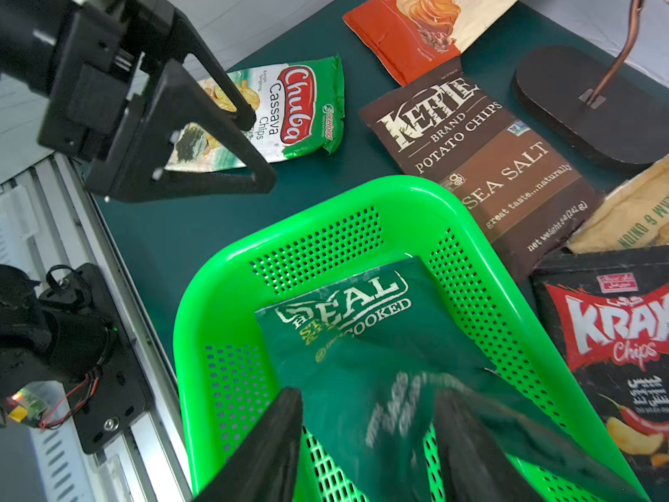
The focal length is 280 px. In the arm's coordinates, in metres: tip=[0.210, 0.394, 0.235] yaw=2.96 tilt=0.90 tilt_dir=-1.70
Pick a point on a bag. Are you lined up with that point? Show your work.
Bag: pixel (366, 342)
Going straight down, the gripper lands at: (377, 391)
Error right in the picture ≈ -0.007 m
Error up in the picture ≈ 0.035 m
Picture right, in the arm's axes = (cos(yaw), sin(yaw)) = (cos(2.96), sin(2.96)) = (-0.984, 0.181)
Picture up, in the arm's axes = (-sin(yaw), cos(yaw)) = (-0.181, -0.984)
Move = error right · picture right + error up · picture up = -0.007 · (-0.984, 0.181) + 0.035 · (-0.181, -0.984) = (0.001, -0.036) m
Goal = tip + move = (0.210, 0.394) + (0.001, -0.036) = (0.211, 0.358) m
Length of the move = √(0.001² + (-0.036)²) = 0.036 m
Lined up (within 0.02 m)? 0.036 ≥ 0.02, so no
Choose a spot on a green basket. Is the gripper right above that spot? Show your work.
Green basket: pixel (399, 216)
Going straight down, the gripper lands at: (377, 391)
Error right in the picture ≈ 0.026 m
Error up in the picture ≈ 0.154 m
Picture right, in the arm's axes = (cos(yaw), sin(yaw)) = (cos(2.96), sin(2.96)) = (-0.984, 0.181)
Picture up, in the arm's axes = (-sin(yaw), cos(yaw)) = (-0.181, -0.984)
Move = error right · picture right + error up · picture up = 0.026 · (-0.984, 0.181) + 0.154 · (-0.181, -0.984) = (-0.053, -0.147) m
Goal = tip + move = (0.210, 0.394) + (-0.053, -0.147) = (0.157, 0.247) m
Length of the move = √((-0.053)² + (-0.147)²) = 0.156 m
Lined up (within 0.02 m)? 0.156 ≥ 0.02, so no
